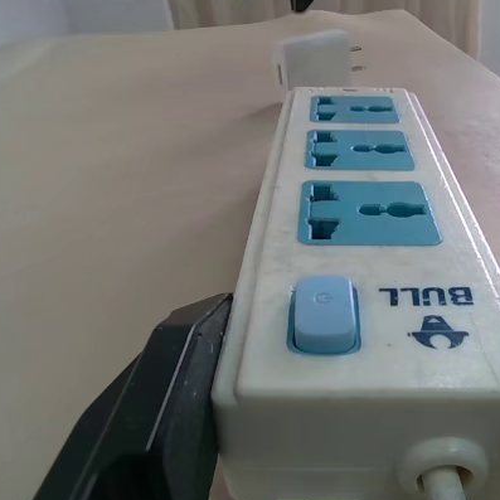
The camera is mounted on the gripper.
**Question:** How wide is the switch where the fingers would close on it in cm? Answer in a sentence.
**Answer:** The width of the switch is 1.1 cm.

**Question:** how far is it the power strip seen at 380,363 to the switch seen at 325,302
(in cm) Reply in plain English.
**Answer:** Straight-line distance, the power strip seen at 380,363 to the switch seen at 325,302: 1.5 cm.

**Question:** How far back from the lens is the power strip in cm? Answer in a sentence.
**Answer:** The power strip appears at a camera distance of 8.5 cm.

